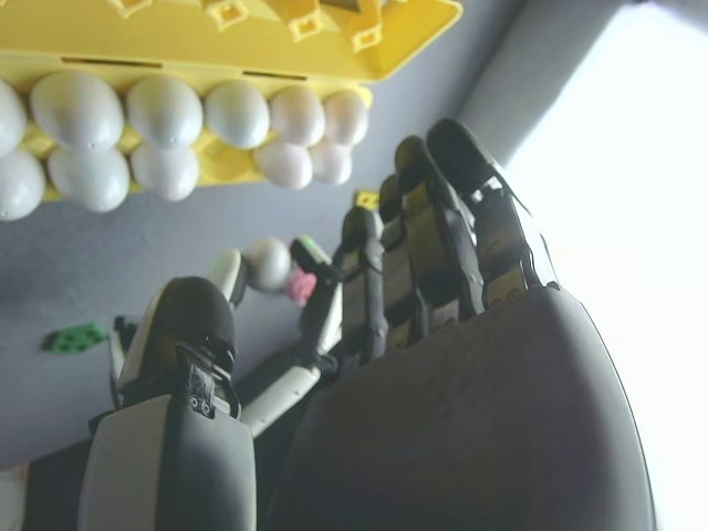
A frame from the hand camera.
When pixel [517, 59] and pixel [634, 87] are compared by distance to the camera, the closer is pixel [634, 87].
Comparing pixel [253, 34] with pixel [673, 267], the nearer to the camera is pixel [253, 34].
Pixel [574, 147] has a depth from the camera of 34.8 centimeters.
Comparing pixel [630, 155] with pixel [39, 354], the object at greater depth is pixel [39, 354].
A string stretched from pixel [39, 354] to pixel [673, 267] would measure 64.0 centimeters.
